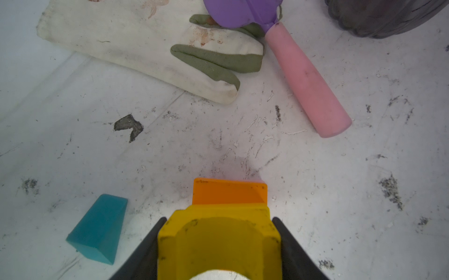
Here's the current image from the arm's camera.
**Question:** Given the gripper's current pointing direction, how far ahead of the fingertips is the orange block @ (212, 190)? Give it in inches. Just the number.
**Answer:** 1.3

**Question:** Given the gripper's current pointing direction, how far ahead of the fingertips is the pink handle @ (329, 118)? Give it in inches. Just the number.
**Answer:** 2.3

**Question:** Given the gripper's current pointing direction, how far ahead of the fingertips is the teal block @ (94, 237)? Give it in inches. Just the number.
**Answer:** 0.9

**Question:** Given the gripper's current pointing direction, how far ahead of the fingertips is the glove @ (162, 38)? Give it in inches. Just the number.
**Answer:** 5.3

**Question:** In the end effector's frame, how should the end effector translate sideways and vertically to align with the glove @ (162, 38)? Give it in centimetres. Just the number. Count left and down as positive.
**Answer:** [5.9, -10.1]

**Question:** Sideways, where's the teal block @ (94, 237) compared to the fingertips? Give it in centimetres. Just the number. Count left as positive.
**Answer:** 10.3

